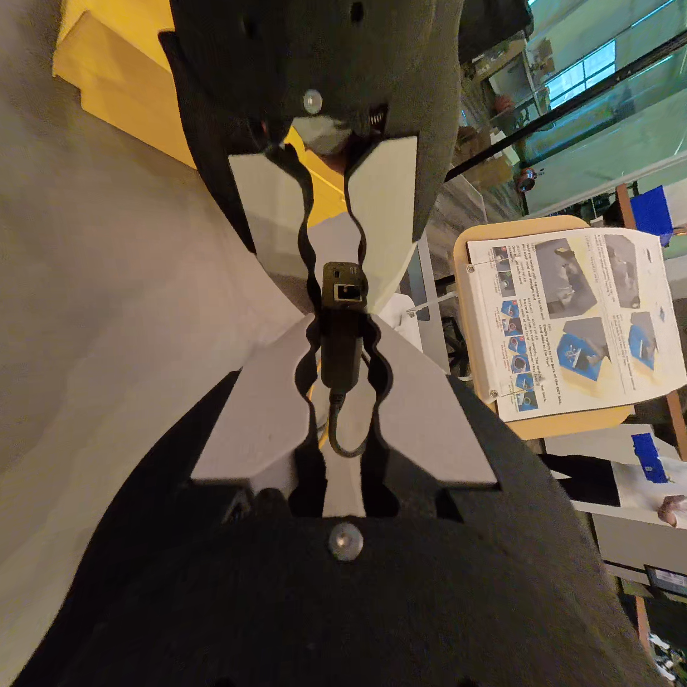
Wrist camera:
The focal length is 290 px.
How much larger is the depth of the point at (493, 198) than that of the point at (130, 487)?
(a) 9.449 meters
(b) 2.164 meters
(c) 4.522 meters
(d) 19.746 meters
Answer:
c
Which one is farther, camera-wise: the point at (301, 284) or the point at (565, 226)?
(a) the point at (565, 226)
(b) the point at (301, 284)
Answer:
a
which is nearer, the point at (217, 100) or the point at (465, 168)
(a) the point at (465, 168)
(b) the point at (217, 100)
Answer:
b
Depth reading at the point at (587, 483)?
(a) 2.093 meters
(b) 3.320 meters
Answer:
a
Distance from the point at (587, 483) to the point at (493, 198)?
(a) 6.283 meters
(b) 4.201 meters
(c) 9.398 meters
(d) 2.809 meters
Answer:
b
